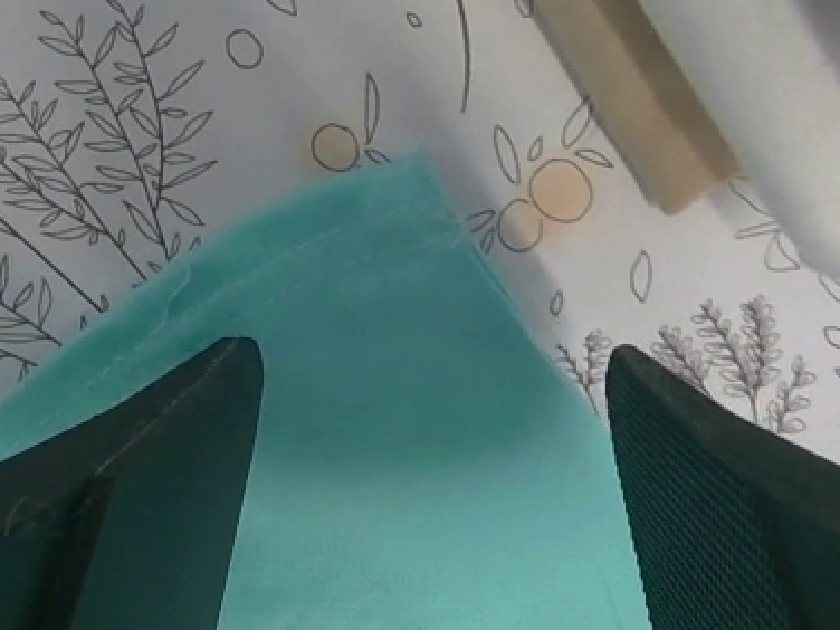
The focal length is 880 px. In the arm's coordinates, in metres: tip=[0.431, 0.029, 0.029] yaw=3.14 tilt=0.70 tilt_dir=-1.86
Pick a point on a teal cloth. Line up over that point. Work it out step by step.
Teal cloth: pixel (434, 624)
Spot straight below the gripper: (409, 339)
Error right in the image ≈ 0.005 m
Error up in the image ≈ -0.061 m
Image right, in the arm's axes = (cos(yaw), sin(yaw)) = (cos(3.14), sin(3.14)) = (-1.000, 0.002)
Image up, in the arm's axes = (-sin(yaw), cos(yaw)) = (-0.002, -1.000)
Move = error right × image right + error up × image up = 0.005 × (-1.000, 0.002) + (-0.061) × (-0.002, -1.000) = (-0.005, 0.061) m
Target = tip + move = (0.431, 0.029) + (-0.005, 0.061) = (0.426, 0.090) m
Length of the move = √((-0.005)² + 0.061²) = 0.061 m
Lined up to begin with (within 0.02 m)? 0.061 ≥ 0.02, so no
